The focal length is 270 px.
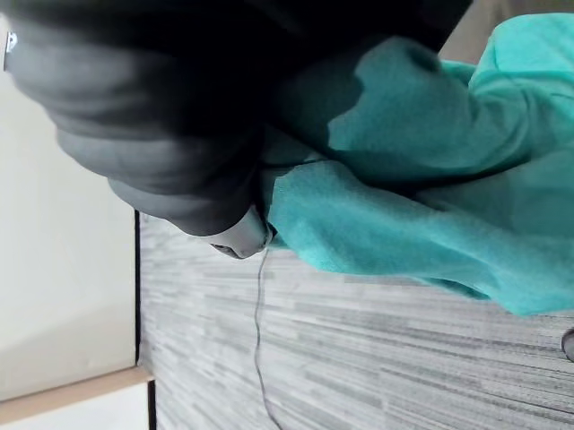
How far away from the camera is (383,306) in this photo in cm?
73.9

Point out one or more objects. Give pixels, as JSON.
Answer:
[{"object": "teal cloth", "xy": [430, 198]}]

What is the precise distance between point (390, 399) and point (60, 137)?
0.881 metres

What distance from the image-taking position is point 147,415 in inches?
80.88

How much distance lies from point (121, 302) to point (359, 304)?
2372 mm

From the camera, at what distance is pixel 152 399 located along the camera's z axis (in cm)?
208.4

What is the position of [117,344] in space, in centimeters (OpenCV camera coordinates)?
(-141.8, 104.8, 233.9)

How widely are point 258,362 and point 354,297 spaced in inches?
21.64

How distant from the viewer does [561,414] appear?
0.472 metres

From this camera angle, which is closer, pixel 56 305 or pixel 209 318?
pixel 209 318

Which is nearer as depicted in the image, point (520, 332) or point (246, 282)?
point (520, 332)

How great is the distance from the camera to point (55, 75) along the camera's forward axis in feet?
0.217

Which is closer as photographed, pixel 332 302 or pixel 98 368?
pixel 332 302

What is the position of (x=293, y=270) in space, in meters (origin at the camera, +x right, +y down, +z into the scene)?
(0.047, 0.166, 0.977)

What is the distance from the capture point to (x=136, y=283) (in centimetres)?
252.9

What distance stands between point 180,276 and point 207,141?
1828mm

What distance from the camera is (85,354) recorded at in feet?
7.133

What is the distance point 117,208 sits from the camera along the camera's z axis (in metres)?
2.546
